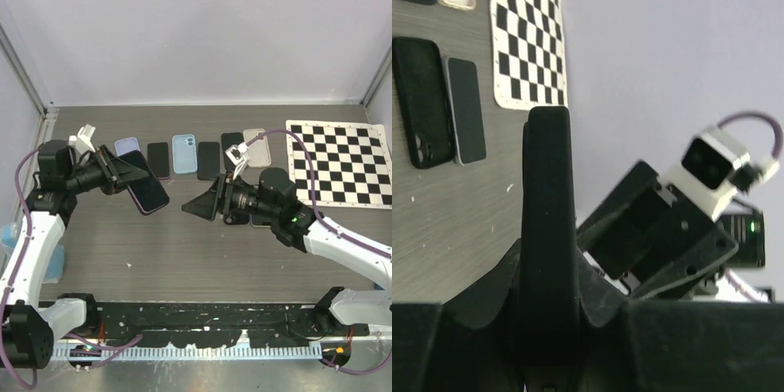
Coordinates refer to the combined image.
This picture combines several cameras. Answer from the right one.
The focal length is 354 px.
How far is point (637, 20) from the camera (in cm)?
78.4
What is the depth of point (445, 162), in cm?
46.4
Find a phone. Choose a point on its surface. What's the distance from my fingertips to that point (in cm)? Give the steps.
Where the fingertips would meet: pixel (542, 240), depth ≈ 14.9 cm
Phone: pixel (468, 113), depth ≈ 50.6 cm
Ahead = object depth - fingertip depth = 50.6 - 14.9 = 35.7 cm
Right of the fingertips ≈ -11.4 cm
Down from the fingertips ≈ -13.9 cm
Straight-line distance = sqrt(ahead^2 + right^2 + down^2) = sqrt(35.7^2 + (-11.4)^2 + (-13.9)^2) = 40.0 cm
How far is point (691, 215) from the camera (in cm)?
29.8
